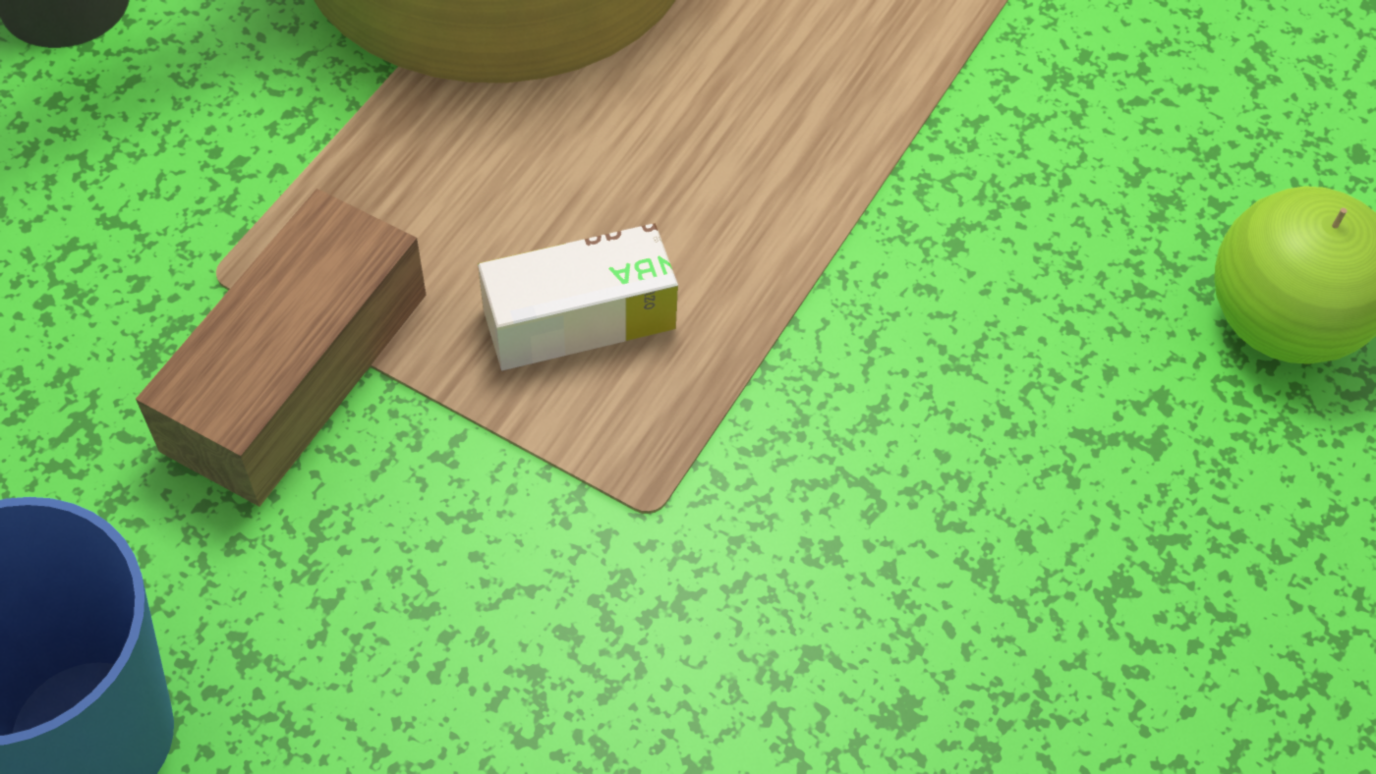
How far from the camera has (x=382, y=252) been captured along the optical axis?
2.332 feet

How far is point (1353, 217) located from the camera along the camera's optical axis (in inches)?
27.82

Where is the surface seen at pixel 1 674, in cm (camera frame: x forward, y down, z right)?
(63.0, 10.2, -24.3)

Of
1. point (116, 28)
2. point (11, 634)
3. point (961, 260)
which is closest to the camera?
point (11, 634)

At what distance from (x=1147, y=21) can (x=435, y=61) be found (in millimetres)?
338

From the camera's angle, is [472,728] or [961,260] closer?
[472,728]

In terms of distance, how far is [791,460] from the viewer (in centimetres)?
71.6

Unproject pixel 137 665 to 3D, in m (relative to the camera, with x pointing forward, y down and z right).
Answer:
(0.564, 0.088, -0.175)

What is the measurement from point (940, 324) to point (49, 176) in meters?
0.394

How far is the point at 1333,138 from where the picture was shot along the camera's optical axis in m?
0.815

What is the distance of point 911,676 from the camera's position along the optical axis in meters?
0.669

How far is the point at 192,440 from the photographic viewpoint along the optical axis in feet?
2.214

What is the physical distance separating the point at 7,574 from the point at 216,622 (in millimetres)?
90

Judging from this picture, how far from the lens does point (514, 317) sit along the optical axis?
0.705 metres

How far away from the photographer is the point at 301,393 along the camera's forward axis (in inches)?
26.89

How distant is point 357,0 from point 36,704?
334mm

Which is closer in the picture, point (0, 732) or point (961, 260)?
point (0, 732)
